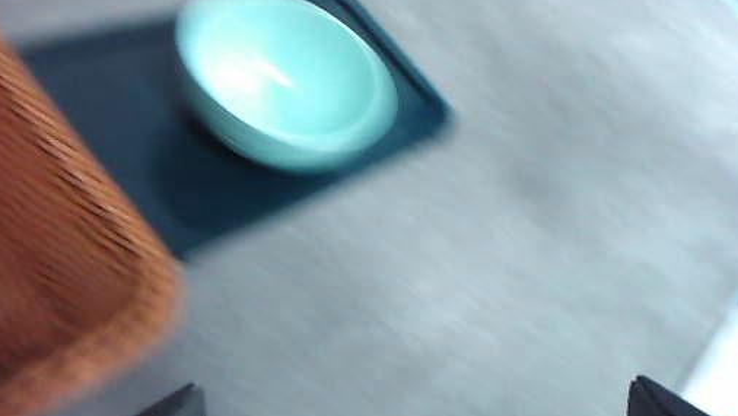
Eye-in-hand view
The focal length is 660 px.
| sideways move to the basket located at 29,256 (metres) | 0.180 to the left |
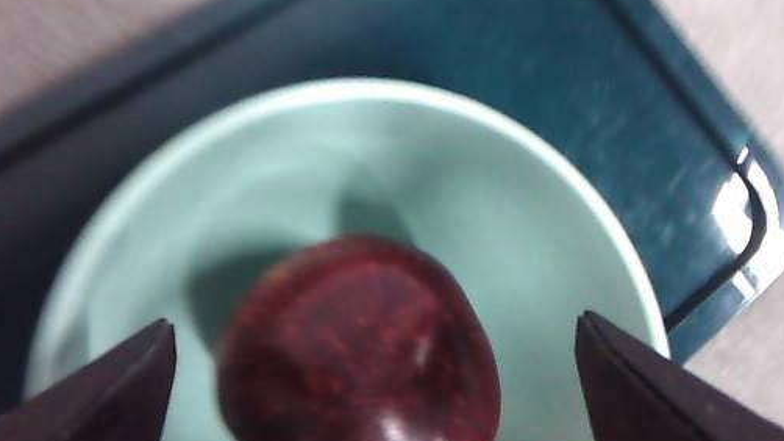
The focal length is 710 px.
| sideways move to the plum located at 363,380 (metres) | 0.004 to the left |
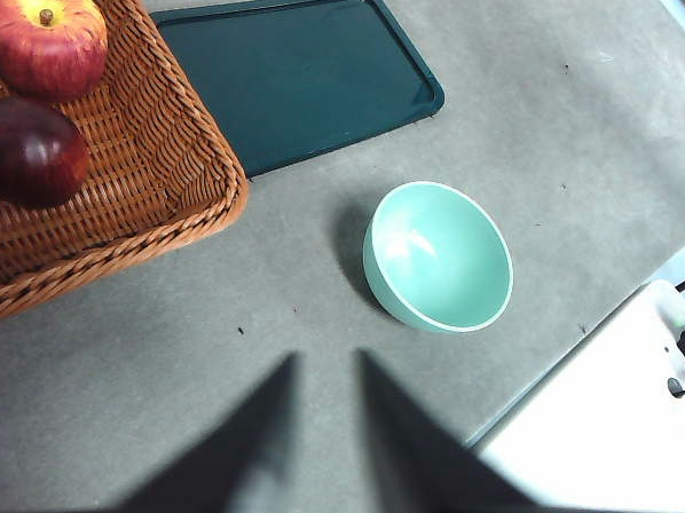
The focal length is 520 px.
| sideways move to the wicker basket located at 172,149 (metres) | 0.108 to the left |
